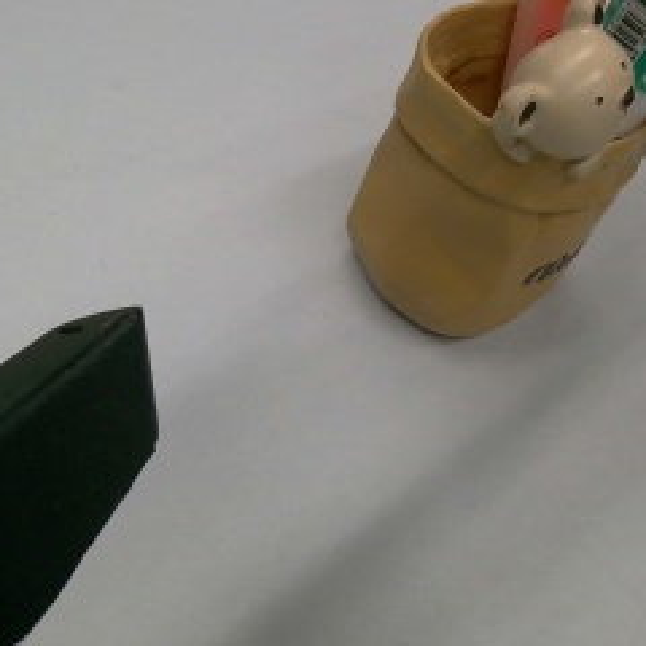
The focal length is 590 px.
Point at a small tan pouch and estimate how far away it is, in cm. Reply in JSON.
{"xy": [472, 222], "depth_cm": 15.7}
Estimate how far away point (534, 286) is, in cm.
18.3
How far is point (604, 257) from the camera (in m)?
0.236
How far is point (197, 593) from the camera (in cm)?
14.1
